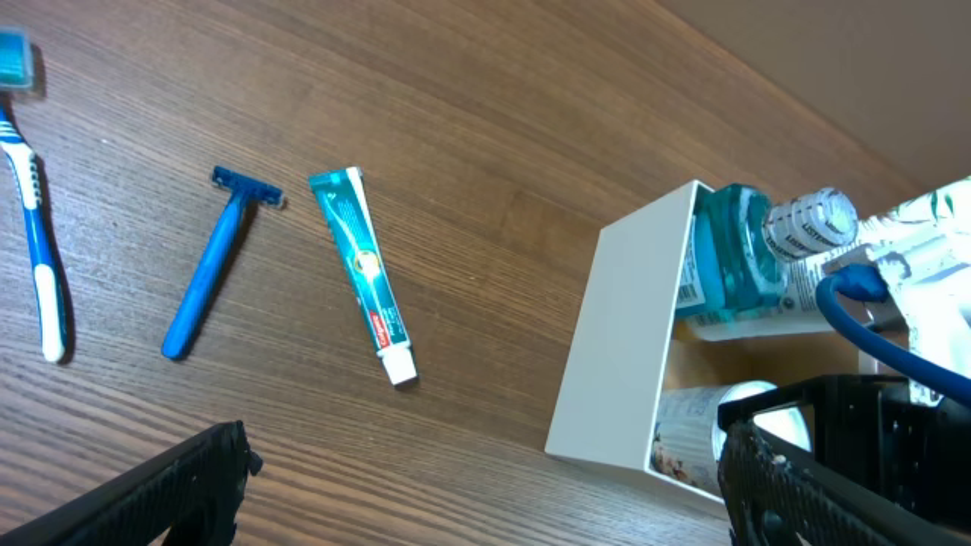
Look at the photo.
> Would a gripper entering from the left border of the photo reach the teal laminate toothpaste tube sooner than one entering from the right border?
Yes.
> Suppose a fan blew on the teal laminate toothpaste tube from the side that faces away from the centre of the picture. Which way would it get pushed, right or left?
Right.
